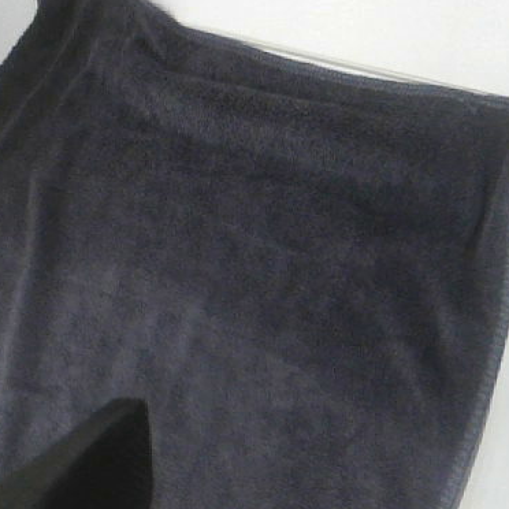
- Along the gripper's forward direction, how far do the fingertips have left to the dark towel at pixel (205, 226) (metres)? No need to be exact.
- About 0.23 metres
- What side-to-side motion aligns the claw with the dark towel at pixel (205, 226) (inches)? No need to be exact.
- Left by 3 inches
